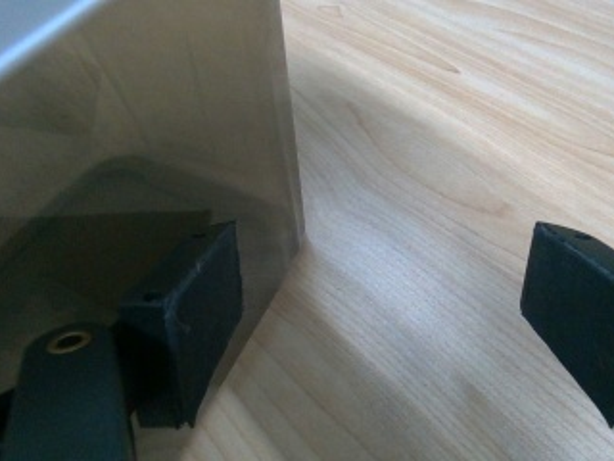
Q1. The point at x=426, y=131 and the point at x=388, y=410: which one is nearer to the camera?
A1. The point at x=388, y=410, it seems.

Q2. Looking from the camera, how much further away is the point at x=499, y=112 than the point at x=294, y=435? Report lengths in centimetres.
A2. The point at x=499, y=112 is farther by 6.5 cm.

Q3. Who is nearer to the camera, the point at x=352, y=127 or the point at x=551, y=254?
A3. the point at x=551, y=254

Q4. does the point at x=455, y=106 sit further than 8 cm away from the lens
True or false?
A4. true

